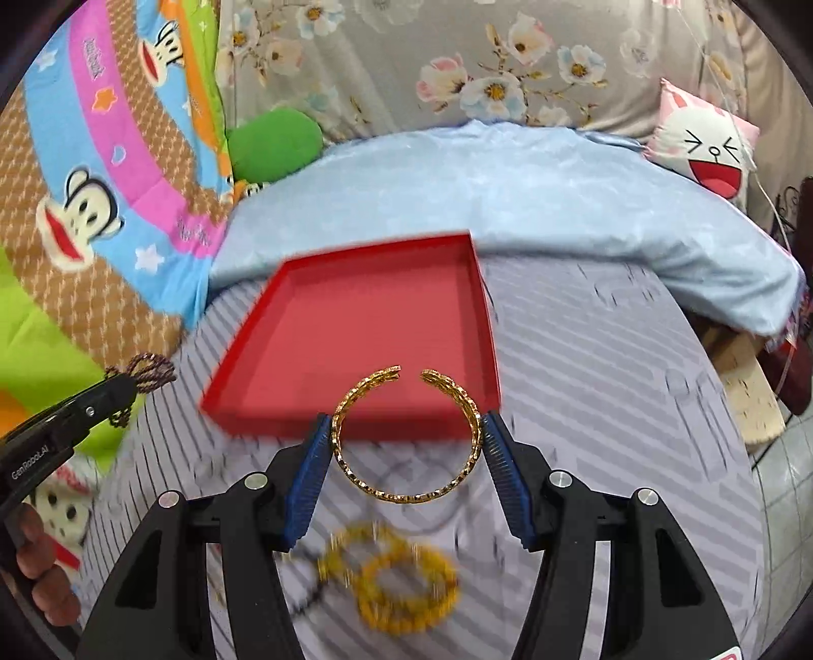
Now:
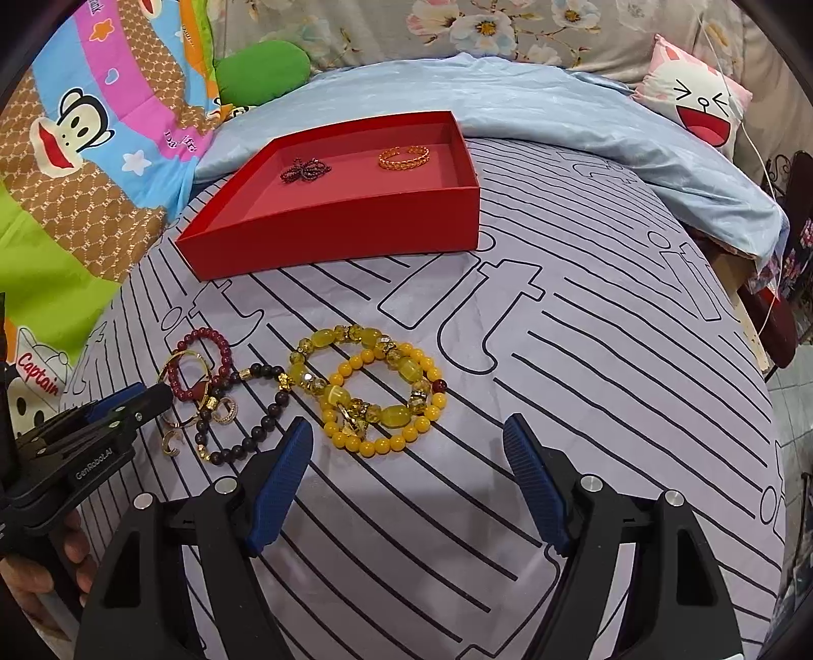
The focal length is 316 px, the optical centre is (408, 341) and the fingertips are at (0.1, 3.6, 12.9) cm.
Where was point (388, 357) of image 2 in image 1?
[410, 556]
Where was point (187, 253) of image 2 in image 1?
[211, 418]
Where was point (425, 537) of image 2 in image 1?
out of view
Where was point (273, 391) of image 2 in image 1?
[313, 573]
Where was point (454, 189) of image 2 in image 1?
[478, 395]
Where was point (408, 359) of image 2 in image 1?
[429, 564]
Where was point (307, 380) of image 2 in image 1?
[343, 569]
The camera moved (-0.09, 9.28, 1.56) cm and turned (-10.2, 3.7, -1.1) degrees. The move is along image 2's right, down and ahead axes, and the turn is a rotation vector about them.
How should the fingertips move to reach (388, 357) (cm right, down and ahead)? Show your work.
Match in image 1: (410, 556)
Lens distortion: too large to triangulate
Depth by eye ~ 16.7 cm
Right of the camera = (x - centre x) * depth / focal length = (388 - 408) * 16.7 / 316 = -1.1 cm
Down from the camera = (y - centre y) * depth / focal length = (357 - 341) * 16.7 / 316 = 0.8 cm
Offset = (right, down, depth) - fingertips = (-1.1, 0.8, 16.7) - (0.1, 3.6, 12.9) = (-1.2, -2.8, 3.8) cm
Between the fingers? no
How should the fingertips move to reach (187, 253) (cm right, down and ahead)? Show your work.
Match in image 1: (211, 418)
Lens distortion: too large to triangulate
Depth by eye ~ 20.7 cm
Right of the camera ~ -18.3 cm
Down from the camera ~ -7.3 cm
Offset = (right, down, depth) - fingertips = (-18.3, -7.3, 20.7) - (0.1, 3.6, 12.9) = (-18.4, -10.9, 7.8) cm
Between the fingers? no
